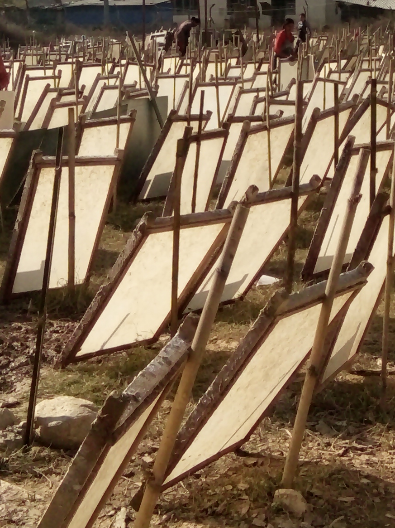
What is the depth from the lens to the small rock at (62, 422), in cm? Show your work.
Edge pixels: (35, 411), (98, 411)
Physical size across the line of sight ≈ 27.1 cm
Apparent size = 98 − 35 = 63 px
Focal length ≈ 1030 px
Depth = focal length × physical size / apparent size = 1030 × 27.1 / 63 = 443.1 cm
